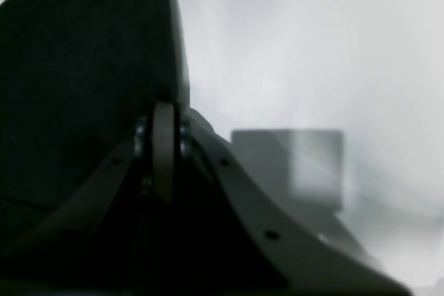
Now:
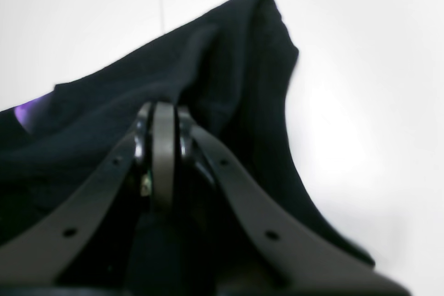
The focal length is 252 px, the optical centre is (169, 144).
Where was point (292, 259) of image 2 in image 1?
on the gripper
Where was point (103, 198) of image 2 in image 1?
on the gripper
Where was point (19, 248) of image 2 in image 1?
on the gripper
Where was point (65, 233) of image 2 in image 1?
on the gripper
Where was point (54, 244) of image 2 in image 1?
on the gripper
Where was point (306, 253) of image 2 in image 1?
on the gripper
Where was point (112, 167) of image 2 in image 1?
on the gripper
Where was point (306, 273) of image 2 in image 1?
on the gripper
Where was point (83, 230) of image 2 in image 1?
on the gripper
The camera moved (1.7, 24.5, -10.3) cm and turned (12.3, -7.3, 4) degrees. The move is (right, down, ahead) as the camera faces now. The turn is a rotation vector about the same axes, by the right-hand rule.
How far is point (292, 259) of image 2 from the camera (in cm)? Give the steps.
Same point in image 1: it moves with the camera, so can't triangulate
Depth by eye ≈ 5.1 cm
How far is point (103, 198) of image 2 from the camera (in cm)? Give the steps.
Same point in image 1: it moves with the camera, so can't triangulate
Depth by eye ≈ 7.0 cm
